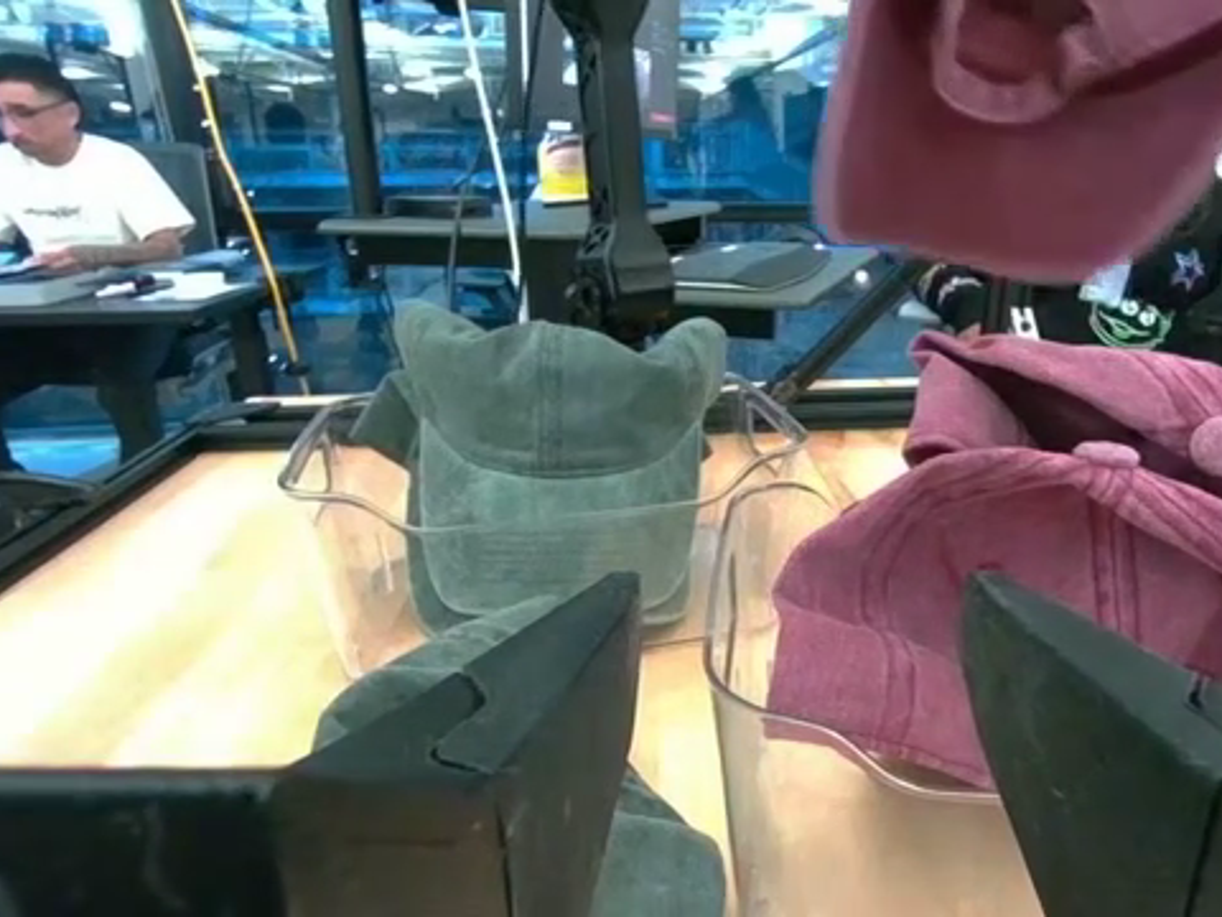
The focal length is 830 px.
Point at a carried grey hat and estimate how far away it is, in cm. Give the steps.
Position in the image: (535, 421)
Opposite edges: (409, 467), (699, 481)
Span in the image = sqrt((699 - 409)^2 + (481 - 467)^2) = 290 px
Real span ≈ 15.9 cm
Depth = focal length * real span / span in the image = 830 * 15.9 / 290 = 45.5 cm
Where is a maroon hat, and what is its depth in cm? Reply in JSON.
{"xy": [1187, 497], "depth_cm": 23.0}
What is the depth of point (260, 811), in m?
0.03
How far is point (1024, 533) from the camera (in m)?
0.25
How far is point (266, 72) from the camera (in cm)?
270.6
